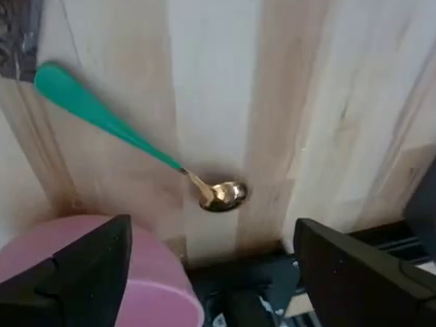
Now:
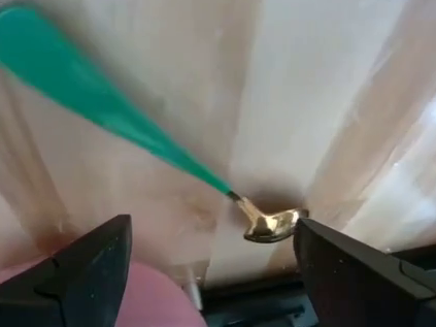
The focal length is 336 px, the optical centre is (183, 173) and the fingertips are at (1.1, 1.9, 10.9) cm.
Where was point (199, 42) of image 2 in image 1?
[143, 75]
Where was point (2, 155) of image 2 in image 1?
[38, 150]
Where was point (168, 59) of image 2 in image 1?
[128, 85]
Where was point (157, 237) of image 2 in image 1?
[141, 212]
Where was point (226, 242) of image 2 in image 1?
[193, 216]
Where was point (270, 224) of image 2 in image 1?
[220, 196]
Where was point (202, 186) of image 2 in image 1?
[164, 167]
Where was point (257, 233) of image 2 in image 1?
[213, 204]
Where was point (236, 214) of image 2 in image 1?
[193, 189]
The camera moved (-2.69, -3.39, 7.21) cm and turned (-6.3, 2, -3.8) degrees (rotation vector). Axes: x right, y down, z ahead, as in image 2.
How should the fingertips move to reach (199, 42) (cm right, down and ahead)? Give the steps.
Same point in image 1: (143, 75)
Lens distortion: small
Corrected for the turn = (143, 75) rotated by (6.3, -2, 3.8) degrees = (137, 30)
Shift in x = 137 - 199 = -62 px
Pixels from centre = 137 - 183 = -46 px
Depth = (focal length * move right - pixels from centre * move ahead) / shift = (336 * (-2.69) - (-46) * 7.21) / (-62) = (-903.84 - (-331.66)) / (-62) = -572.18 / (-62) = 9.2 cm
Right of the camera = (x - centre x) * depth / focal length = (199 - 183) * 9.2 / 336 = 0.4 cm
Down from the camera = (y - centre y) * depth / focal length = (42 - 173) * 9.2 / 336 = -3.6 cm
Offset = (right, down, depth) - fingertips = (0.4, -3.6, 9.2) - (1.1, 1.9, 10.9) = (-0.7, -5.5, -1.7) cm
Between the fingers? no
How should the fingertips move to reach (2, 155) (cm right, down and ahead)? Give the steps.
Same point in image 1: (38, 150)
Lens distortion: small
Corrected for the turn = (38, 150) rotated by (6.3, -2, 3.8) degrees = (25, 101)
Shift in y = 101 - 155 = -54 px
Pixels from centre = 101 - 173 = -72 px
Depth = (focal length * move down - pixels from centre * move ahead) / shift = (336 * (-3.39) - (-72) * 7.21) / (-54) = (-1139.04 - (-519.12)) / (-54) = -619.92 / (-54) = 11.5 cm
Right of the camera = (x - centre x) * depth / focal length = (2 - 183) * 11.5 / 336 = -6.2 cm
Down from the camera = (y - centre y) * depth / focal length = (155 - 173) * 11.5 / 336 = -0.6 cm
Offset = (right, down, depth) - fingertips = (-6.2, -0.6, 11.5) - (1.1, 1.9, 10.9) = (-7.3, -2.5, 0.6) cm
Between the fingers? no
